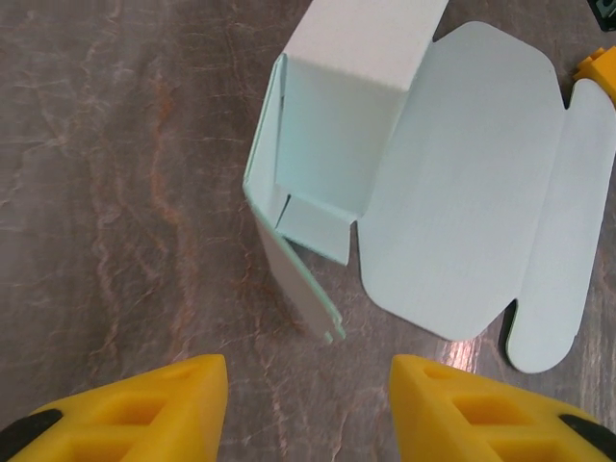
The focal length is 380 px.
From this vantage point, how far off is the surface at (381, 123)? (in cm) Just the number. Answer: 11.2
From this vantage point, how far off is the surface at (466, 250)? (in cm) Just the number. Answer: 22.0
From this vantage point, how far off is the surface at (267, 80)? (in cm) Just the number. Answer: 22.5
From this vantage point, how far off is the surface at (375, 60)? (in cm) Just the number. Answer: 10.6
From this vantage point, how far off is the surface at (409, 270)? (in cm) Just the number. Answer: 20.9
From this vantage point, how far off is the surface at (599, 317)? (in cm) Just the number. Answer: 22.6
